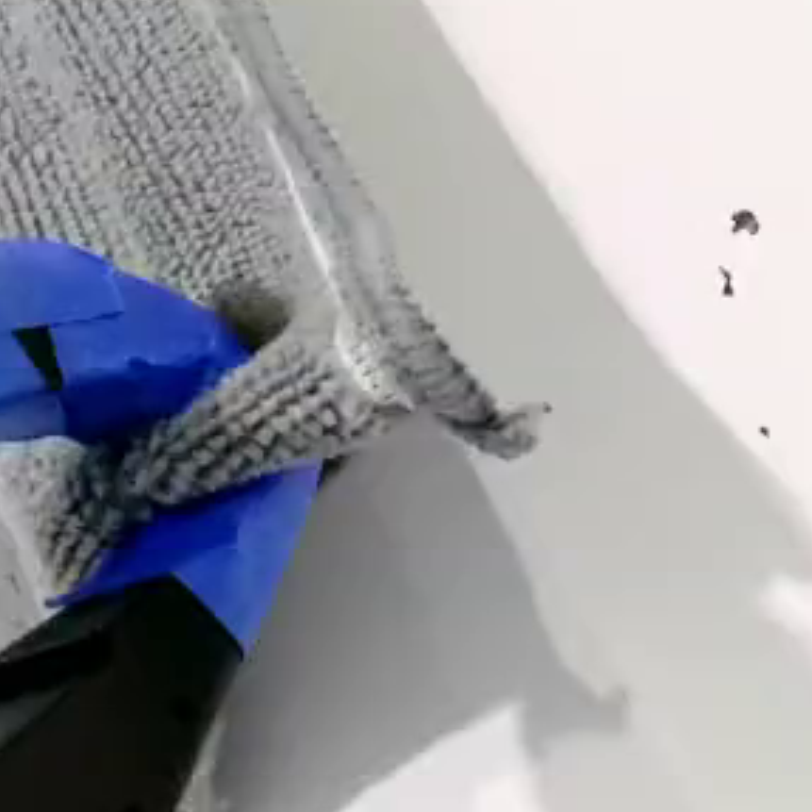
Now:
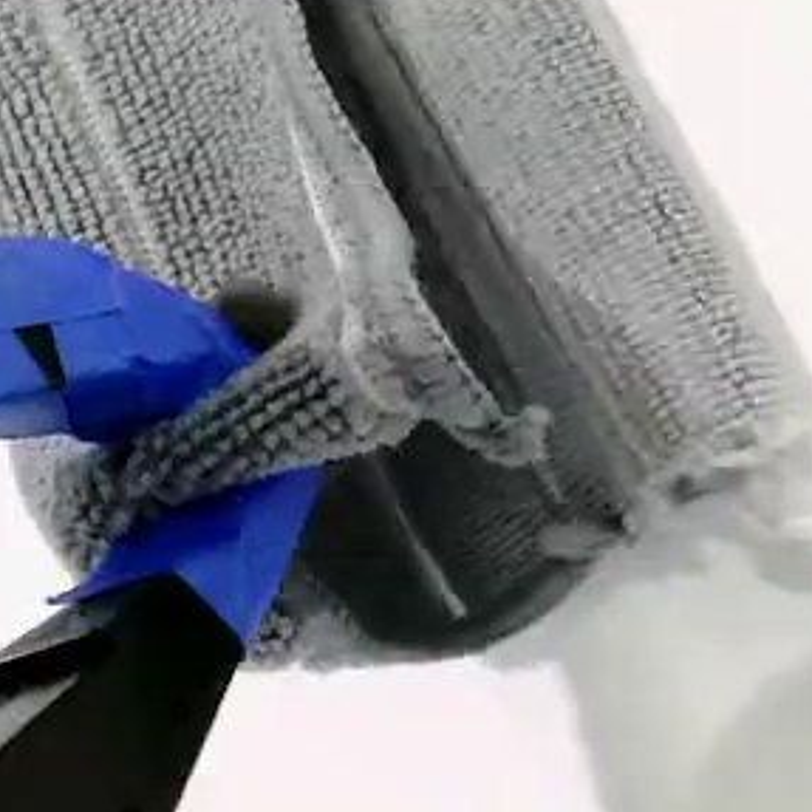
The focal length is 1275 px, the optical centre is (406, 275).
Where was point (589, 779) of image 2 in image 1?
out of view
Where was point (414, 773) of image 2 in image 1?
out of view
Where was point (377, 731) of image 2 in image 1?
out of view
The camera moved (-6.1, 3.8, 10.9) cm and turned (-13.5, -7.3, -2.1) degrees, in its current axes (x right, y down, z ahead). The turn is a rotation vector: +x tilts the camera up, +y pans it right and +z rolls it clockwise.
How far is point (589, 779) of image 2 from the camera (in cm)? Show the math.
In image 1: out of view, so can't triangulate
Depth by eye ~ 17.4 cm
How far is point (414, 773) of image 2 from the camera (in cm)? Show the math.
In image 1: out of view, so can't triangulate
Depth by eye ~ 19.1 cm
